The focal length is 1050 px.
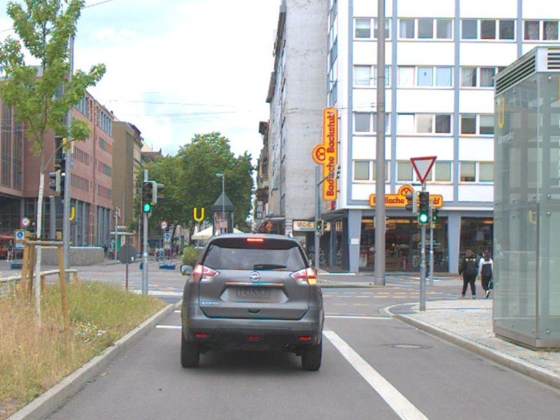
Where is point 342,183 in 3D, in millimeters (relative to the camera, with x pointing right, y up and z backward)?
(3847, 1576, -65322)

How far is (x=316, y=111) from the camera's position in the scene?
261 ft

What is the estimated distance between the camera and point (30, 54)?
16.4 metres

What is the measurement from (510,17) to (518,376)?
55004 mm

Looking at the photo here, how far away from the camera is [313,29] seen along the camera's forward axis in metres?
79.8

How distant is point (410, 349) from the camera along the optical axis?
17.3 metres

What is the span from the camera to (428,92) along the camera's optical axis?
215 ft

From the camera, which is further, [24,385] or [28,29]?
[28,29]

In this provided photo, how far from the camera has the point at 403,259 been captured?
73.2 meters

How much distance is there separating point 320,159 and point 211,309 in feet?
181

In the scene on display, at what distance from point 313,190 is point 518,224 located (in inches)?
2455

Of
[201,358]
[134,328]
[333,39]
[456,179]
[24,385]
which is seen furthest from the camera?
[333,39]

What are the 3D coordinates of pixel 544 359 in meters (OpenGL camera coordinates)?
(3.71, -2.01, -14.76)

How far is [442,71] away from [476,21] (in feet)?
11.8

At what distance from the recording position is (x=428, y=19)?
65657mm

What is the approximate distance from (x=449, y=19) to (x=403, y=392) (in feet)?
185

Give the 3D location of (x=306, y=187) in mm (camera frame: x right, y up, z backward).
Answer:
(1976, 1615, -79400)

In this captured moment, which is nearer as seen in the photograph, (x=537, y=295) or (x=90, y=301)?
(x=537, y=295)

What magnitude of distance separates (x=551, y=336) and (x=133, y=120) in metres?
32.9

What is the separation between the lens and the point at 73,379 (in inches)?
441

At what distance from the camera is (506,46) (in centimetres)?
6572

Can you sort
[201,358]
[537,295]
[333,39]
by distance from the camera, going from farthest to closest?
[333,39] > [537,295] > [201,358]

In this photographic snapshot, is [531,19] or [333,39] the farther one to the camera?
[333,39]
